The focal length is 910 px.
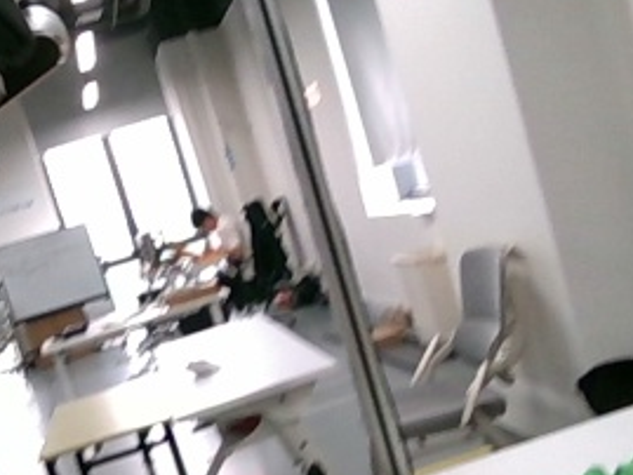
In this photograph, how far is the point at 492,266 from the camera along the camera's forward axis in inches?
119.30

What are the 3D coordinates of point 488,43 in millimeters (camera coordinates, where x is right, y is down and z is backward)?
(498, -568, -2832)

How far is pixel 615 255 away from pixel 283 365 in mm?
1037

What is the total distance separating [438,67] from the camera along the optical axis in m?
3.195

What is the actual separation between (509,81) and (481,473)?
5.198 ft

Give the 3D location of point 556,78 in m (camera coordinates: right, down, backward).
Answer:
(0.686, -0.454, -2.793)

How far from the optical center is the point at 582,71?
2.801 meters

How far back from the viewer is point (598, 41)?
2.804 metres

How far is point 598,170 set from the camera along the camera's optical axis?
2.816 meters

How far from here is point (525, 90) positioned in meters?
2.782

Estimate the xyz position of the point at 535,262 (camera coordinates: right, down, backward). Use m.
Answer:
(0.671, 0.083, -2.936)

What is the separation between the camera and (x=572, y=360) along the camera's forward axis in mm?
2857

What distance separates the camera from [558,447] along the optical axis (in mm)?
1472

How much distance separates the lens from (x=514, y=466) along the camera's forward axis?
1436 mm
